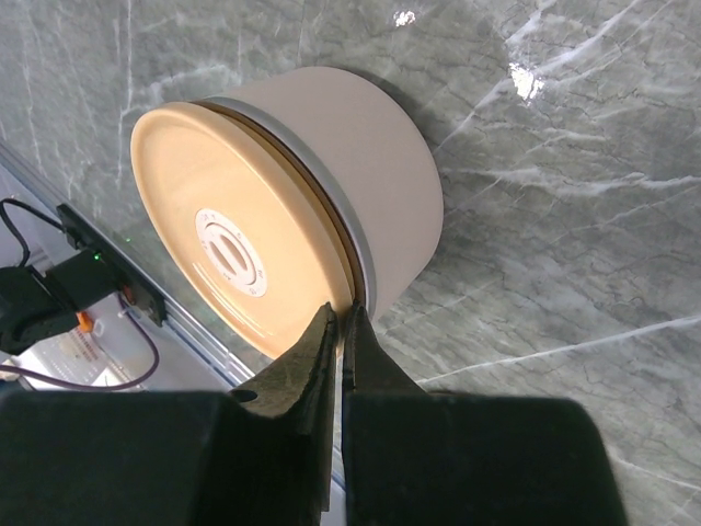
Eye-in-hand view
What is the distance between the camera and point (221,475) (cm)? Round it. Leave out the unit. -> 4
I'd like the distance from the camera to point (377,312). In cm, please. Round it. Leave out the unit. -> 16
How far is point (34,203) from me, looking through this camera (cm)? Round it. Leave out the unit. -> 63
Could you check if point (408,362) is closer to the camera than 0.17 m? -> no
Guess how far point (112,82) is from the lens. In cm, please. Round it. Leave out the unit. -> 31
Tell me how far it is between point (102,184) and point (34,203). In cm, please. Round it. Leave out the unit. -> 29
